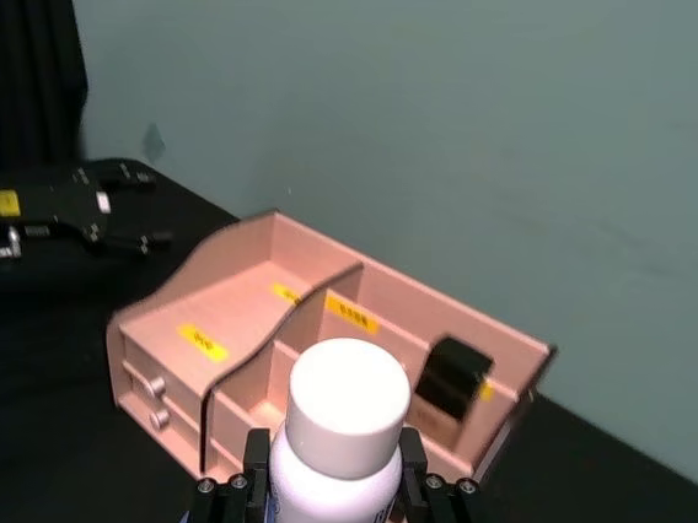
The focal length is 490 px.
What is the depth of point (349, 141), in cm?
58.8
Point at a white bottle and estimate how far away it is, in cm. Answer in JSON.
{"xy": [336, 454], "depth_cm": 12.5}
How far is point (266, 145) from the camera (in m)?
0.685
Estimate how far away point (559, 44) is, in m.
0.410
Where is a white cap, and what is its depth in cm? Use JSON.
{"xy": [350, 395], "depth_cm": 12.8}
